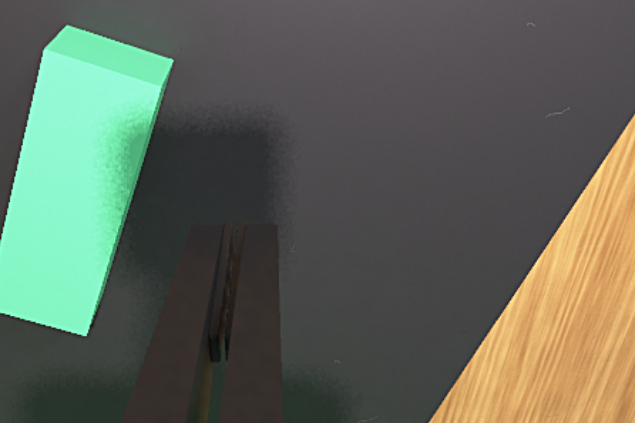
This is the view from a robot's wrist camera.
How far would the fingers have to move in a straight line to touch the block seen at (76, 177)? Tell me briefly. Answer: About 20.2 cm from the block seen at (76, 177).
